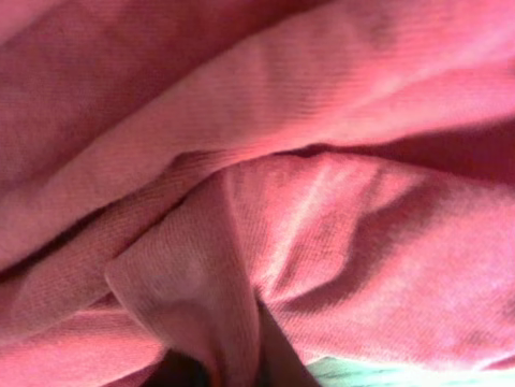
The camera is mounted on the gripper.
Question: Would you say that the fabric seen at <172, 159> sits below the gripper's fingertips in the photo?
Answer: No.

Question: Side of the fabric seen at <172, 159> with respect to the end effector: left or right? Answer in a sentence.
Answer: Relative to my fingers, the fabric seen at <172, 159> is on my left.

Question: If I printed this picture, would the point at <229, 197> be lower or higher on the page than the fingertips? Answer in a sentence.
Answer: In the picture, the point at <229, 197> appears higher than the fingertips.

